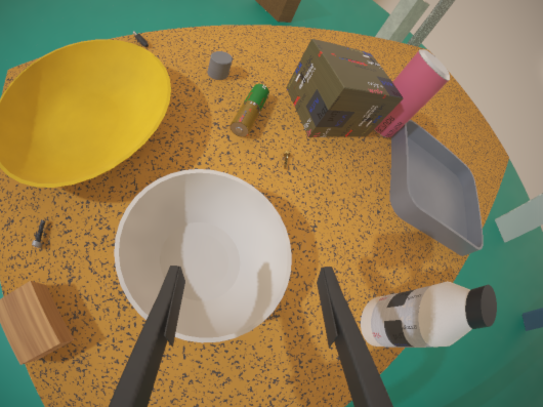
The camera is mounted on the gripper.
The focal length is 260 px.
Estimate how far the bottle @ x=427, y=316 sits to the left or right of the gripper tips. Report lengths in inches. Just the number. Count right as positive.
+4.9
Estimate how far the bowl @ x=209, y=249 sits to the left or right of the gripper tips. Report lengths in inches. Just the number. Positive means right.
-1.3
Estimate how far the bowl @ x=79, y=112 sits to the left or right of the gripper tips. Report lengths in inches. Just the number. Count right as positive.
-7.0
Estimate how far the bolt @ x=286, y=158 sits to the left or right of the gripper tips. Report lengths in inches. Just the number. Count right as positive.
+1.4
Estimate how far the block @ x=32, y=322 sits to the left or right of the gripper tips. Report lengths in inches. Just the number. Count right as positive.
-5.8
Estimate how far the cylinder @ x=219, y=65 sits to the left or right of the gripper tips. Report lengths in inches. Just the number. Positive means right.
-1.5
